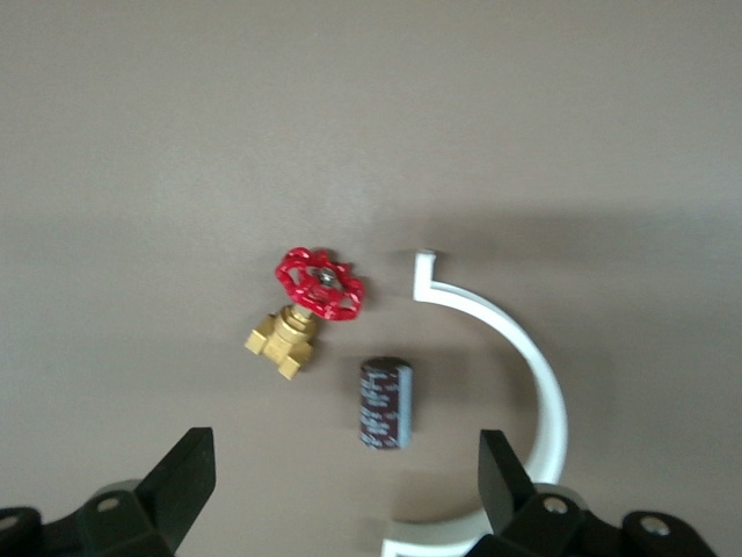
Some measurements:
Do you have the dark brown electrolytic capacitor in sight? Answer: Yes.
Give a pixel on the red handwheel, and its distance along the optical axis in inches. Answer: (308, 303), 8.9 inches
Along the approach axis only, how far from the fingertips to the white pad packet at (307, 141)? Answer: There isn't a white pad packet in this view.
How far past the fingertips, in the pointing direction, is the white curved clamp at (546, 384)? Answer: About 3.1 inches.
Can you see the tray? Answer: No.
